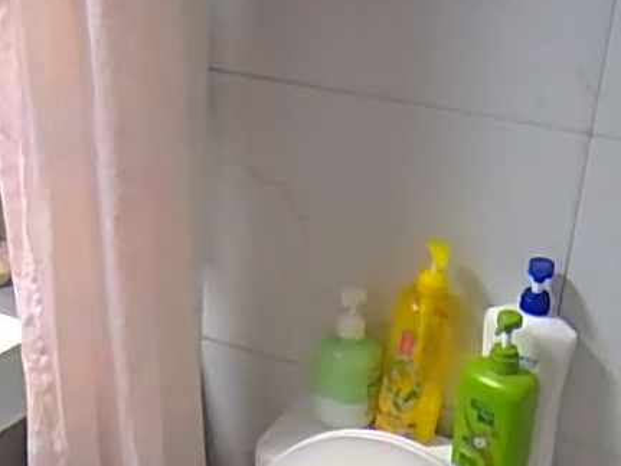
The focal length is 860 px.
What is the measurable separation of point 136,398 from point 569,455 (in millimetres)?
567

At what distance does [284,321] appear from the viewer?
1270 millimetres

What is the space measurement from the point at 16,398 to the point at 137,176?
304 millimetres

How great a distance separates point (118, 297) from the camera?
3.119ft

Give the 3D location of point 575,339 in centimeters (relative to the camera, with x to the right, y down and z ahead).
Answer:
(31.3, 12.6, 99.1)

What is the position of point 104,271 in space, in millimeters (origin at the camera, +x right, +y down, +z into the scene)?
(-214, 42, 930)

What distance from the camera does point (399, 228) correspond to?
3.831 feet

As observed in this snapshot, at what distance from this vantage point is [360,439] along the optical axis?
3.244ft

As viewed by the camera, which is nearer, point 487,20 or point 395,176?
point 487,20

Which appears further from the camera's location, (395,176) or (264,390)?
(264,390)

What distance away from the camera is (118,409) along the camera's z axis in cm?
103.6

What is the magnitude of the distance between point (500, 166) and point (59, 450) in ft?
2.060

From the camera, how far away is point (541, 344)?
0.992m

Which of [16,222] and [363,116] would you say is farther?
[363,116]

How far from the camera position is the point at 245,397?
1336 millimetres

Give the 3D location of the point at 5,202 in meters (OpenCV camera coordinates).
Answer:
(-0.297, -0.028, 0.883)

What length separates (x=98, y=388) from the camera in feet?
3.356

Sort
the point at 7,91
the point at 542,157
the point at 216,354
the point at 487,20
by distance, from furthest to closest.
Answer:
the point at 216,354 → the point at 542,157 → the point at 487,20 → the point at 7,91

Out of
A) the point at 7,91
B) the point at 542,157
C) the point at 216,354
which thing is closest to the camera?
the point at 7,91

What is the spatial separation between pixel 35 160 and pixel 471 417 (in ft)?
1.787

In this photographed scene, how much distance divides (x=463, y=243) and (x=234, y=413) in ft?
1.558

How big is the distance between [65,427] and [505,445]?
510 mm

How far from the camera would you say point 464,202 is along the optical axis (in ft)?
3.669
